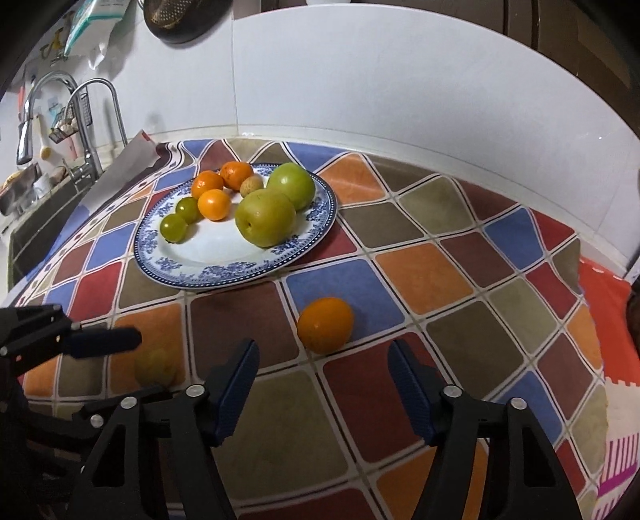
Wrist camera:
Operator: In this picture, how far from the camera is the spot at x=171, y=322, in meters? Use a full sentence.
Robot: Relative to the camera, the spot at x=171, y=322 sits at a depth of 0.155 meters.
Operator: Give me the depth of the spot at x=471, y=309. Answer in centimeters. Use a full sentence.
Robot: The z-distance from the camera to the spot at x=471, y=309 is 17.2 centimeters.
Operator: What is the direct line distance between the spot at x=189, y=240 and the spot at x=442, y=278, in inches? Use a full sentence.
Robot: The distance of the spot at x=189, y=240 from the spot at x=442, y=278 is about 9.3 inches.
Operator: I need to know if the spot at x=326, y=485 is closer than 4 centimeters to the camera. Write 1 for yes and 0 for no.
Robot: 0
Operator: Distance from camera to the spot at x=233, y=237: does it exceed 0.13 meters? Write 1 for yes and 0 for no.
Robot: 1
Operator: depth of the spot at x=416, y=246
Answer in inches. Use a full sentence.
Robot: The camera is separated from the spot at x=416, y=246 by 8.7 inches.
